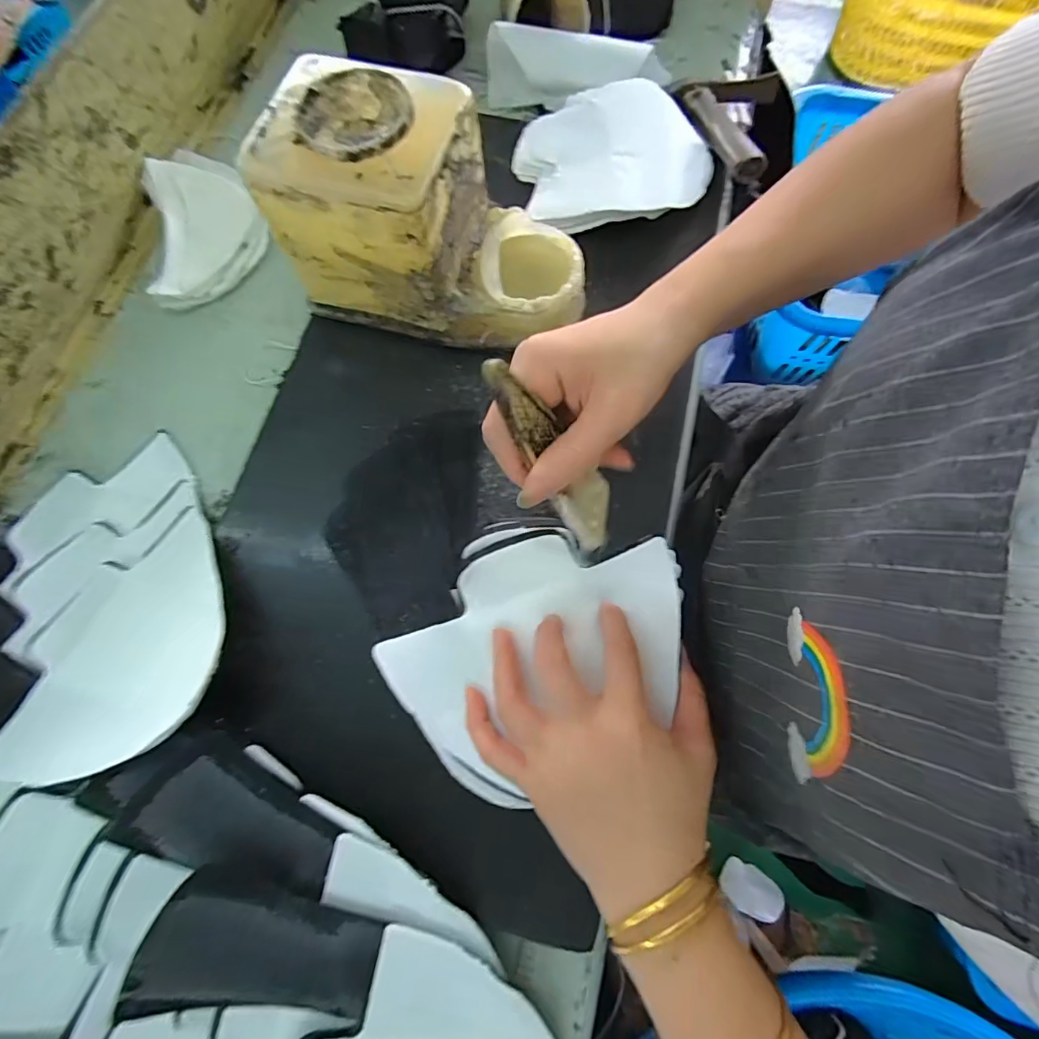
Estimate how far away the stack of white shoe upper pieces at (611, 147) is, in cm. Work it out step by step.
Endpoints: (526, 210), (712, 155)
Actual span ~ 16.2 cm
Apparent span = sqrt((712 - 526)**2 + (210 - 155)**2) = 194 px
Focal length ~ 500 px
Depth = focal length * actual span / apparent span = 500 * 16.2 / 194 = 41.8 cm
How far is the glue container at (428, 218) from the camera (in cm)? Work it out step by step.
Endpoints: (276, 241), (576, 243)
Actual span ~ 20.3 cm
Apparent span = sqrt((576 - 276)**2 + (243 - 241)**2) = 300 px
Depth = focal length * actual span / apparent span = 500 * 20.3 / 300 = 33.8 cm
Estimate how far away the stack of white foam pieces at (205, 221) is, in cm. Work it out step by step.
Endpoints: (188, 151), (188, 310)
Actual span ~ 14.3 cm
Apparent span = 310 - 151 = 159 px
Depth = focal length * actual span / apparent span = 500 * 14.3 / 159 = 45.0 cm
